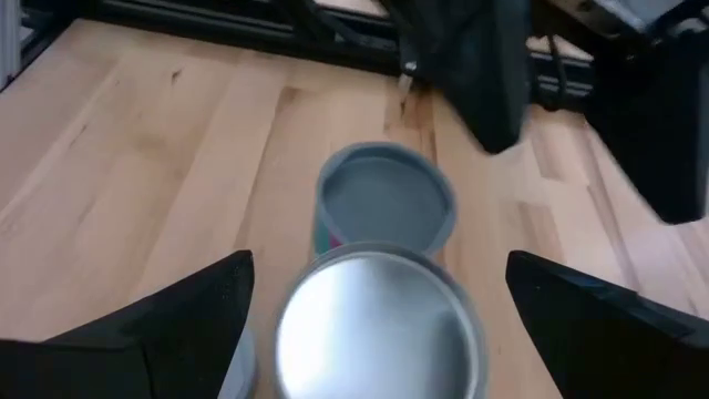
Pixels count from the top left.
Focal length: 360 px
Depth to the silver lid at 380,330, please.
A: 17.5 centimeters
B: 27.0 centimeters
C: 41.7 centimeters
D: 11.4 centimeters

D: 11.4 centimeters

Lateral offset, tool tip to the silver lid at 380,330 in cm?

0.2 centimeters left

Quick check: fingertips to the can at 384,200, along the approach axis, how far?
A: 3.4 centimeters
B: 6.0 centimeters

B: 6.0 centimeters

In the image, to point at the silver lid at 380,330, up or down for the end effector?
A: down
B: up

A: down

